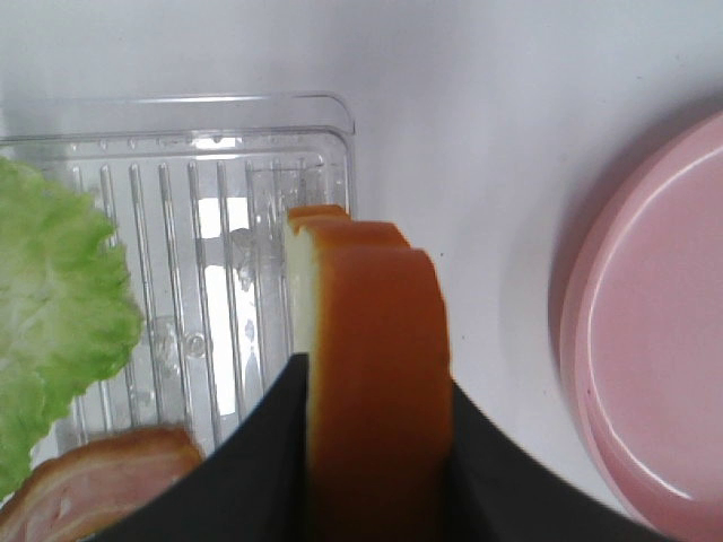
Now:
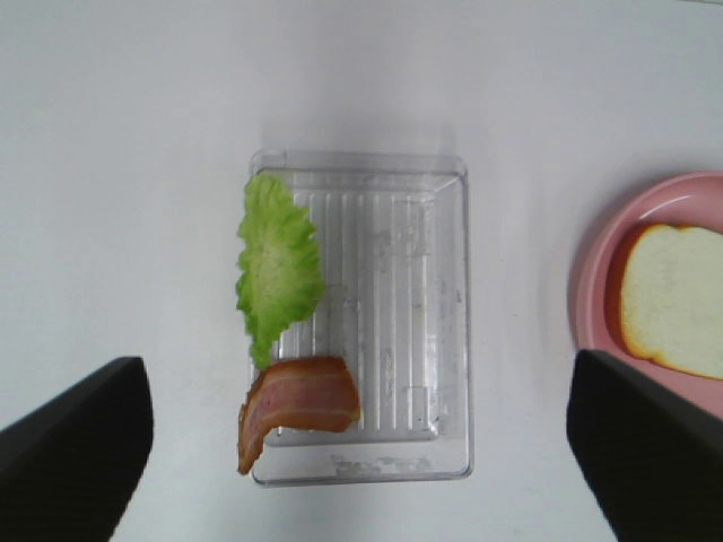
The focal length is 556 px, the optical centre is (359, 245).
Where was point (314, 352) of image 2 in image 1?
[138, 422]
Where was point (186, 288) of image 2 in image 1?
out of view
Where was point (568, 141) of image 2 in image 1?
[557, 38]
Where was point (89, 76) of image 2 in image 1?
out of view
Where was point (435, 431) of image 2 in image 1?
hidden
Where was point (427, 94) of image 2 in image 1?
out of view
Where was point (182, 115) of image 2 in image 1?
out of view
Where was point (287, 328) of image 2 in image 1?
[83, 392]
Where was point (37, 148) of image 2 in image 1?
out of view
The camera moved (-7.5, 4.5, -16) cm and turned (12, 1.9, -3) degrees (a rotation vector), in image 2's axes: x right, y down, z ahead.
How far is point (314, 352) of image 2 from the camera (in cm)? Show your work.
Match in image 1: (138, 422)
Lens distortion: small
With the camera's turn undone = (138, 422) rotated by (-12, -1.9, 3) degrees = (81, 551)
Disparity in x = 81 − 314 = -233 px
Pixels from centre = 81 − 359 = -278 px
Depth = (focal length × move right − pixels from centre × move ahead) / disparity = (556 × (-7.5) − (-278) × (-16)) / (-233) = (-4170 − 4448) / (-233) = -8618 / (-233) = 37.0 cm
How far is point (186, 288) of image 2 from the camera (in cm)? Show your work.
Match in image 1: out of view, so can't triangulate
Estimated depth ≈ 36.4 cm
